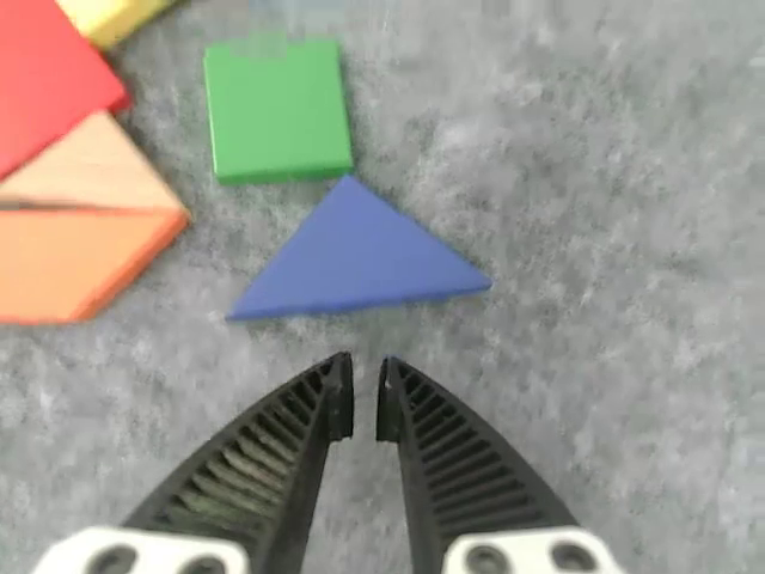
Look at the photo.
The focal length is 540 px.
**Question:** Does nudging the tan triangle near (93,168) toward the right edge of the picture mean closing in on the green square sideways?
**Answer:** Yes.

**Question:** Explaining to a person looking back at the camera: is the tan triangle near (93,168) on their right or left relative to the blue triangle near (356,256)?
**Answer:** Right.

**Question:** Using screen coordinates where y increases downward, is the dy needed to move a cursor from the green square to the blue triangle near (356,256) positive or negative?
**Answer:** Positive.

